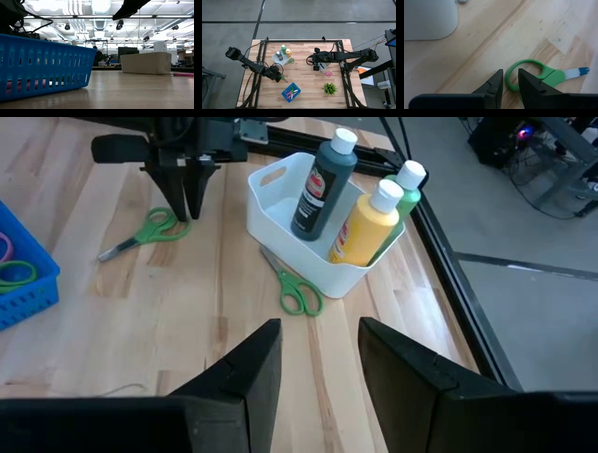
What is the projected distance from the fingertips to the white tray at (281, 205) along the approach direction? Round it.
41 centimetres

Gripper needs to go left or right to reach the white tray at (281, 205)?
left

